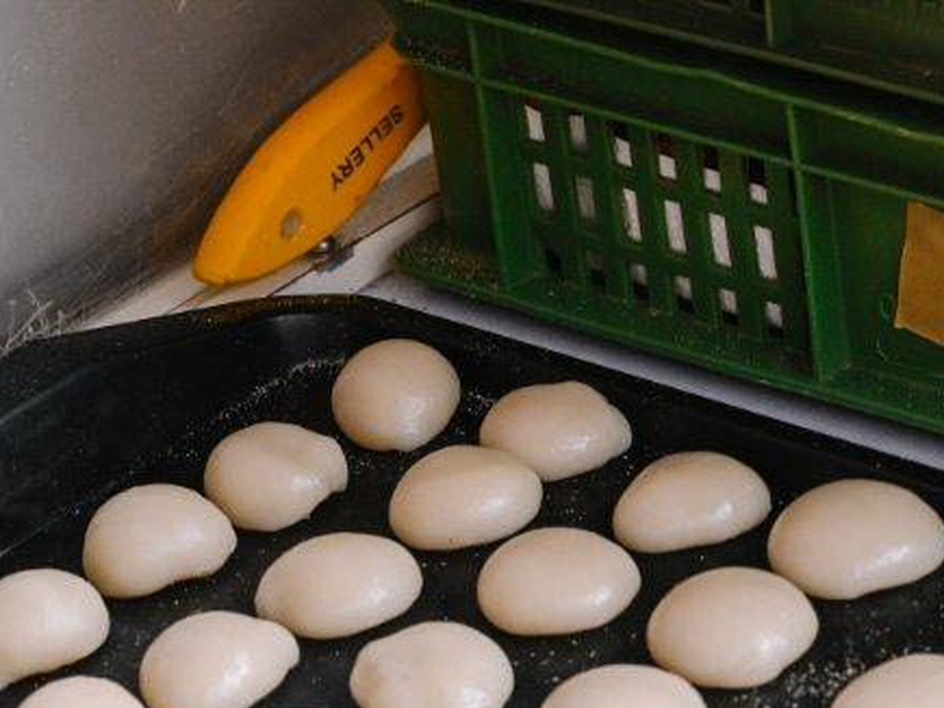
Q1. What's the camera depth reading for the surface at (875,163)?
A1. It's roughly 4.2 feet from the lens.

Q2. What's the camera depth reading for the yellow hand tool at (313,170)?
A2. It's roughly 4.7 feet from the lens.

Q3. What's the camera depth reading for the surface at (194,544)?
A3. It's roughly 4.4 feet from the lens.

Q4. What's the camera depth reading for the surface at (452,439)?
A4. It's roughly 4.5 feet from the lens.

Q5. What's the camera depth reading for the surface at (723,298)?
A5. It's roughly 4.4 feet from the lens.

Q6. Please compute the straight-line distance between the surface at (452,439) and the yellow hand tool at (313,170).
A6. It comes to 0.4 feet.

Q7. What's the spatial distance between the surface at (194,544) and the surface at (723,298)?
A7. Best guess: 0.6 feet.

